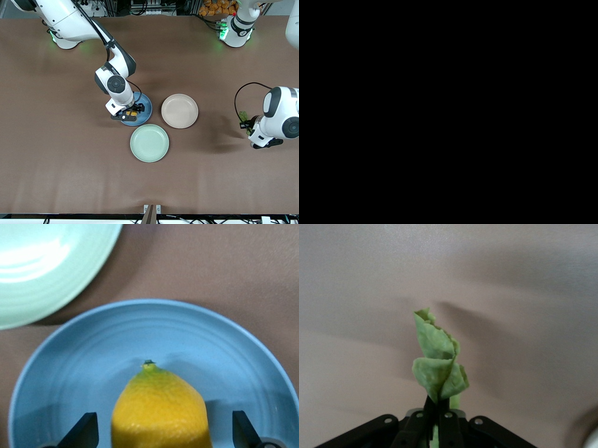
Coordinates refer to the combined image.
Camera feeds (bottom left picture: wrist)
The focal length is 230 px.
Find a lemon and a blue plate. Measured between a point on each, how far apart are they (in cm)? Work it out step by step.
Lemon: pixel (162, 419), depth: about 11.9 cm
Blue plate: pixel (227, 360), depth: about 15.4 cm
Difference in the image plane: about 4.9 cm
Depth difference = 15.4 - 11.9 = 3.5 cm
Straight-line distance = sqrt(difference in the image plane^2 + depth difference^2) = sqrt(4.9^2 + 3.5^2) = 6.0 cm
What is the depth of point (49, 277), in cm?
14.8
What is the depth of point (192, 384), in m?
0.158
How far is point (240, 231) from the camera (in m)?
0.146
